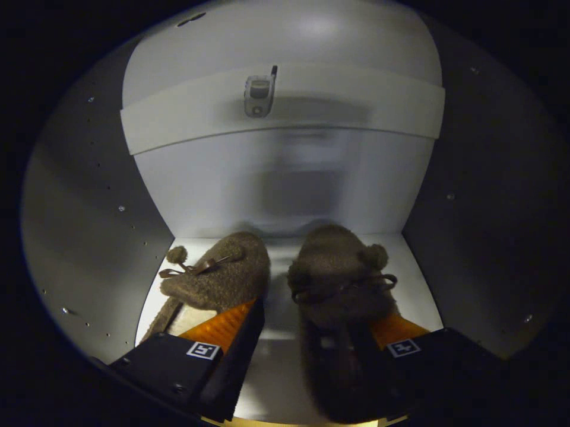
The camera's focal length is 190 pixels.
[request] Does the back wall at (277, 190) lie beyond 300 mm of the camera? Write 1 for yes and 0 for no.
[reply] 0
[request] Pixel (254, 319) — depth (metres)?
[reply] 0.111 m
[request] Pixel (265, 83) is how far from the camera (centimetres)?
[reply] 12.5 cm
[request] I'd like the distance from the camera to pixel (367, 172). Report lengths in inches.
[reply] 7.0 in
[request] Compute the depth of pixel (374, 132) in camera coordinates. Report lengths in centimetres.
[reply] 14.7 cm
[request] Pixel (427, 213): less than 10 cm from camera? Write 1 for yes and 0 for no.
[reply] 0
